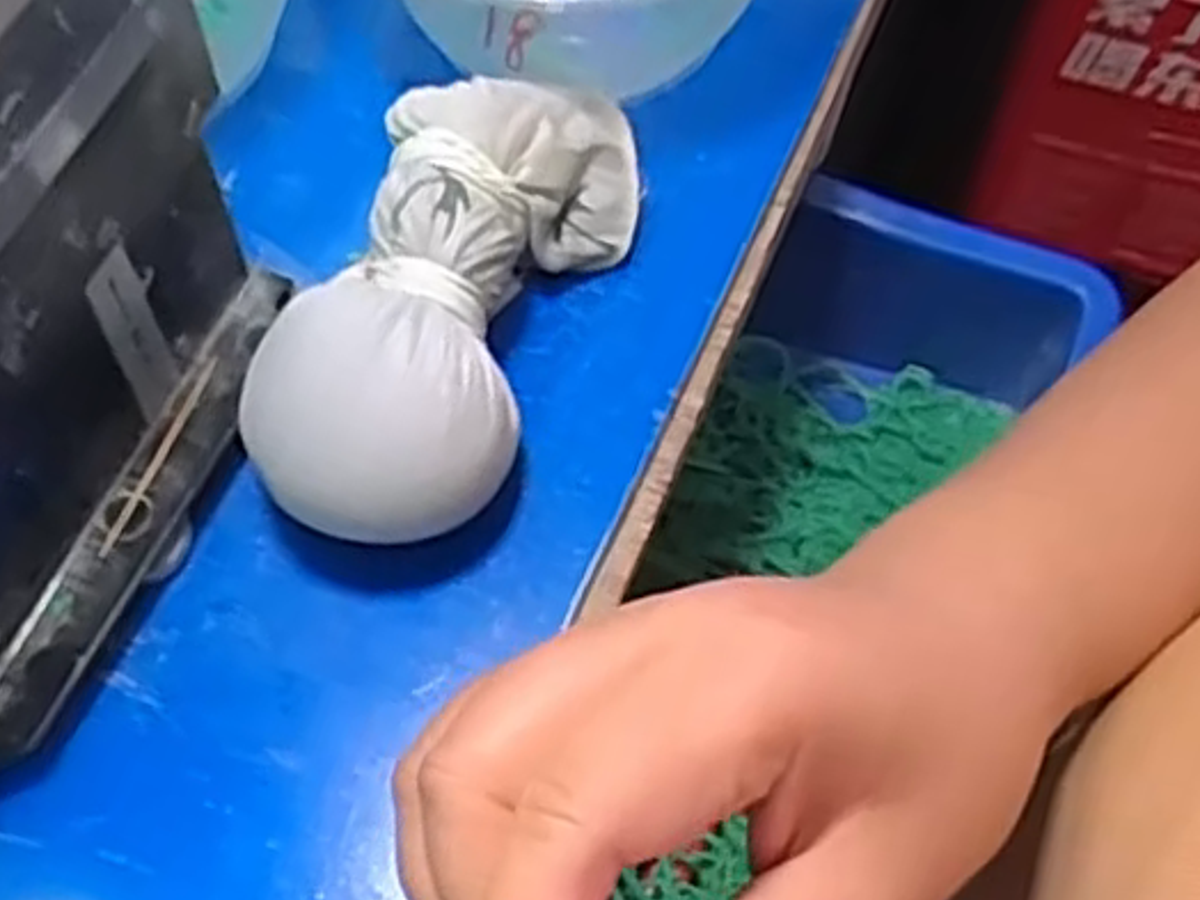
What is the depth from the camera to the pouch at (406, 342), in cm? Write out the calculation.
Opposite edges: (555, 90), (317, 535)
Real size across the view: about 12.5 cm
Size in the image = sqrt((555 - 317)^2 + (535 - 90)^2) = 505 px
Focal length: about 1330 px
Distance from the camera = focal length * real size / size in the image = 1330 * 12.5 / 505 = 32.9 cm
